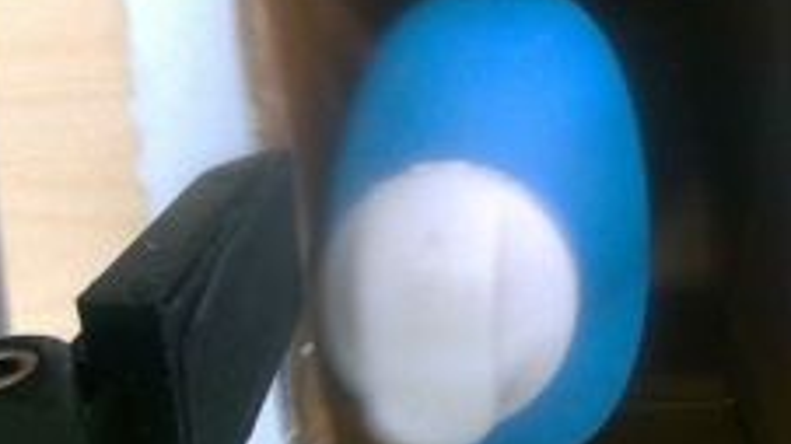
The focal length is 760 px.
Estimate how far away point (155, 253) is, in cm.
7.3
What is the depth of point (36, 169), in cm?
33.4
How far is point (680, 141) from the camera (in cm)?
27.1
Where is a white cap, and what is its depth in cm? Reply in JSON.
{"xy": [449, 263], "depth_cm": 9.5}
